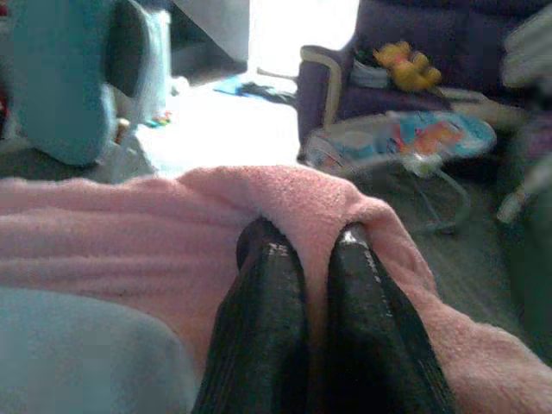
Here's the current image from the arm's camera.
camera to the surface at [167, 225] distance pls
Answer in millimetres. -> ~108 millimeters
Give me the range from the camera to the surface at [222, 326]. Answer in millimetres. -> ~61 millimeters
the camera and the surface at [15, 105] more than 1700 millimeters apart? Answer yes or no. -> No
